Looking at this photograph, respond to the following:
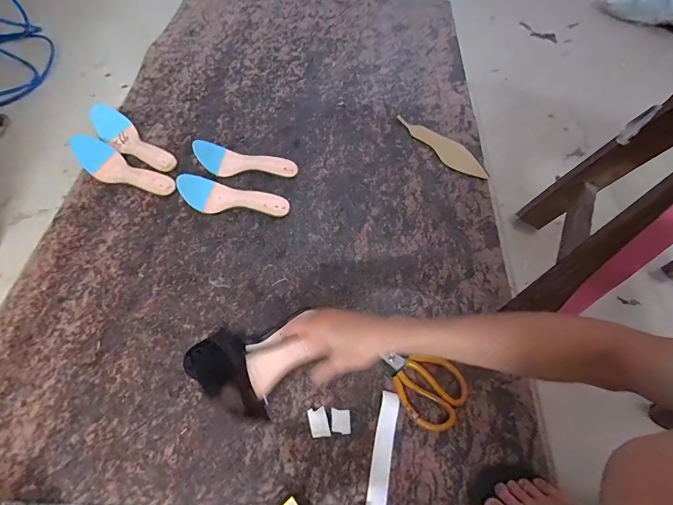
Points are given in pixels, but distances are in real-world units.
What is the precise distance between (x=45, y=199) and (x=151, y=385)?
486 millimetres

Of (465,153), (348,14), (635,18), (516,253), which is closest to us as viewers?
(516,253)

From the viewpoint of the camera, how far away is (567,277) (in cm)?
48.4

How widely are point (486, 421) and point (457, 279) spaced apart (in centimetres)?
24.9

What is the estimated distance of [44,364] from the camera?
566mm

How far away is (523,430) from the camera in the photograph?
558 millimetres

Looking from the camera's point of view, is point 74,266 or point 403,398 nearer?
point 403,398

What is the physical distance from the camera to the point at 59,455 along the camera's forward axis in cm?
50.3

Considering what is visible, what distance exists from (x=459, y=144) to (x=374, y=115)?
227 millimetres

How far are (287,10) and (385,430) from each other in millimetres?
1265

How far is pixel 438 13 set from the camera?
1151 mm

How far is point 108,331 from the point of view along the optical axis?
0.598 metres

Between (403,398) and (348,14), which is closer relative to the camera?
(403,398)

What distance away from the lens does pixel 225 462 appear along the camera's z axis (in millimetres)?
510

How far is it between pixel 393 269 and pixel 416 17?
0.940 m

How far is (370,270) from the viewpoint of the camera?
68.0 centimetres

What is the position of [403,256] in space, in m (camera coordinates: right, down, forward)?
(0.133, 0.009, 0.702)

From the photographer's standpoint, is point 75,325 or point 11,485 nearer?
point 11,485

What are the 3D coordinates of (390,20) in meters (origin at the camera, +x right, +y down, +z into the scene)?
(0.177, -0.763, 1.157)

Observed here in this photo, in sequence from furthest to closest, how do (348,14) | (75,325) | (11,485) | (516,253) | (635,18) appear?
(635,18)
(348,14)
(516,253)
(75,325)
(11,485)

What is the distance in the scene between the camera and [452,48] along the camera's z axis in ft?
3.503

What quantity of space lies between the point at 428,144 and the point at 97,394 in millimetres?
834

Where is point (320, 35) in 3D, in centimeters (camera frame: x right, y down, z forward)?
(-5.1, -67.3, 109.2)
